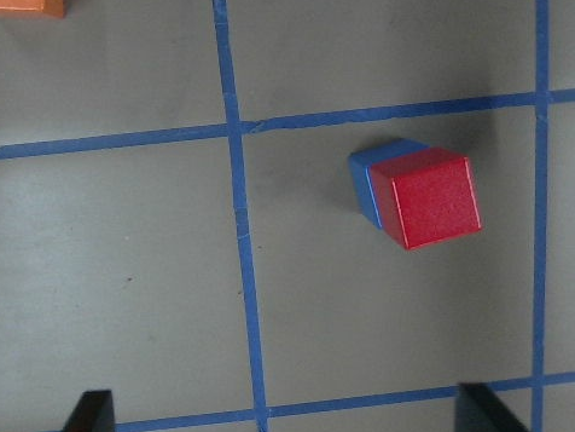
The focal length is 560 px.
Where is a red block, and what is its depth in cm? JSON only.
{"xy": [433, 196], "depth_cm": 34.0}
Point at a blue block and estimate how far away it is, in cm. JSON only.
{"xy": [367, 162], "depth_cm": 39.1}
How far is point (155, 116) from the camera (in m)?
0.419
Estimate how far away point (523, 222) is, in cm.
44.9
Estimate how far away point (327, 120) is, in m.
0.425
